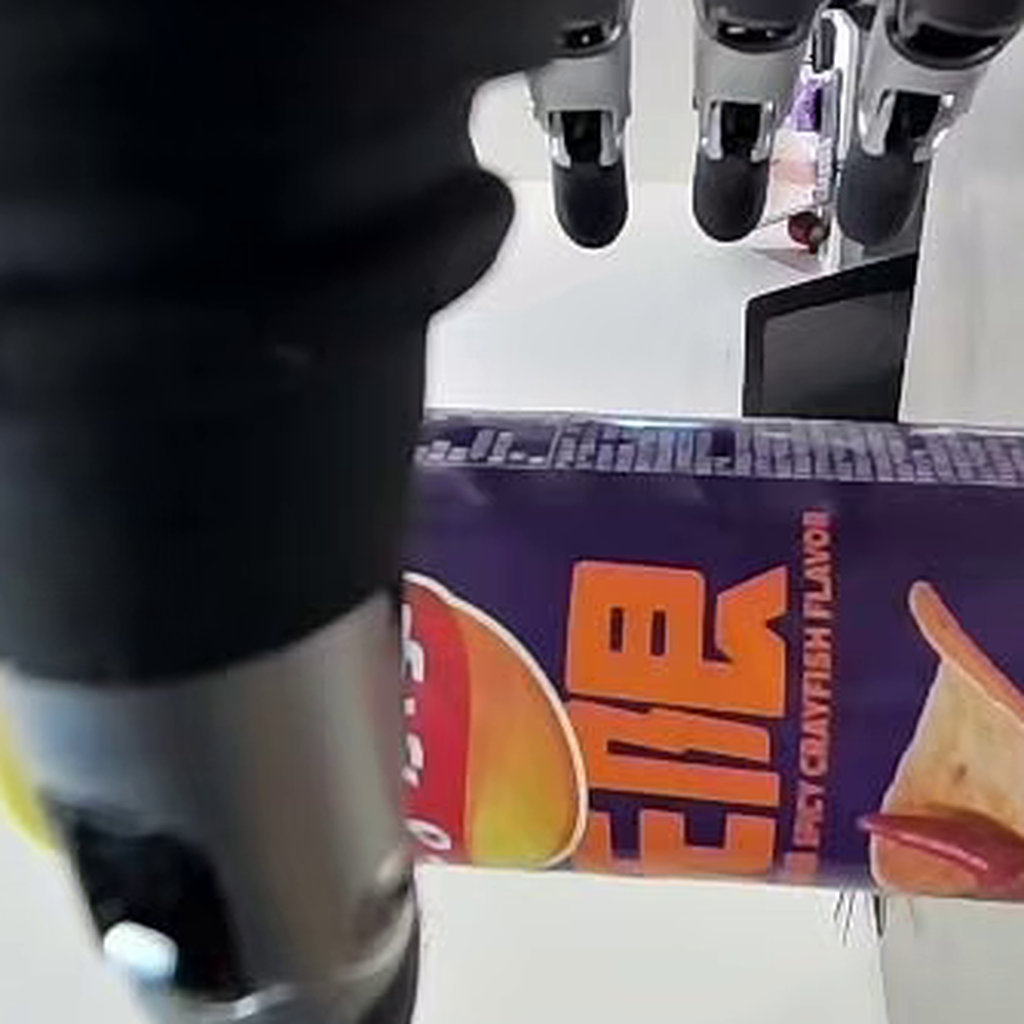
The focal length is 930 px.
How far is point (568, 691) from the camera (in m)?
0.096
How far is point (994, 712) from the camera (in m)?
0.093
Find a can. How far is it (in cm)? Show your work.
Pixel: (1019, 666)
Opposite edges: (997, 900), (1014, 435)
Size in the image = sqrt((1014 - 997)^2 + (900 - 435)^2) = 465 px
Real size ≈ 4.9 cm
Distance = focal length * real size / size in the image = 930 * 4.9 / 465 = 9.8 cm
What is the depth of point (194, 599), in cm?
5.8
